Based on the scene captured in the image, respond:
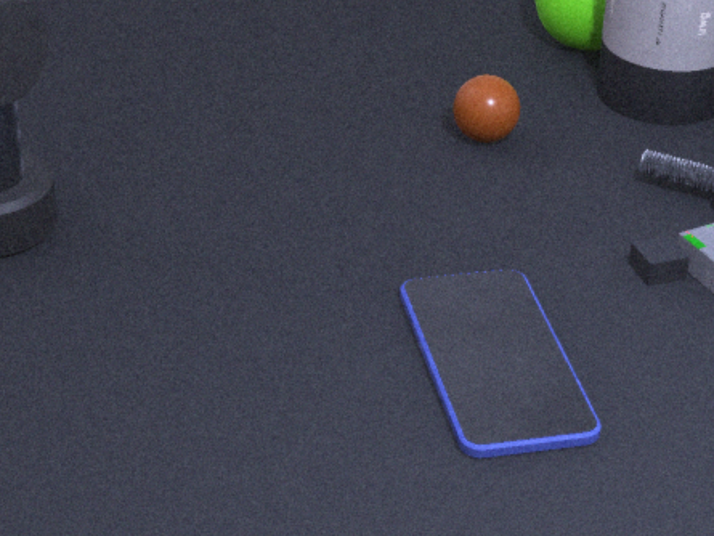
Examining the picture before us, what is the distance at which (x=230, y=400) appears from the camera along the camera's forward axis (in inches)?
33.90

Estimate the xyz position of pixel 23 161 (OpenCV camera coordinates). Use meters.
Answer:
(-0.193, -0.062, 0.986)

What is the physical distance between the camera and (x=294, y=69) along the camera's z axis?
1.165 metres

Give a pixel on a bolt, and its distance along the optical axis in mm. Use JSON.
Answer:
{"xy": [705, 177], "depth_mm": 1020}

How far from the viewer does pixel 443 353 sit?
0.883 meters

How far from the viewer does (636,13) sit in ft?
3.539

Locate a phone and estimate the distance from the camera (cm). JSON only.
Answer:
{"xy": [498, 365], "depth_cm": 87.6}

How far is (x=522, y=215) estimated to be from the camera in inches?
39.91

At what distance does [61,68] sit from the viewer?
1.159 meters

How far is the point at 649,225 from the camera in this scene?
1008mm

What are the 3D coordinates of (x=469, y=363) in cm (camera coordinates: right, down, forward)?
(5.8, 5.0, 87.7)

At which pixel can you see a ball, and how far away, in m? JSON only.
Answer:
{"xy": [486, 108], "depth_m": 1.058}

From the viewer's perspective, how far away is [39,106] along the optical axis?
1113 mm
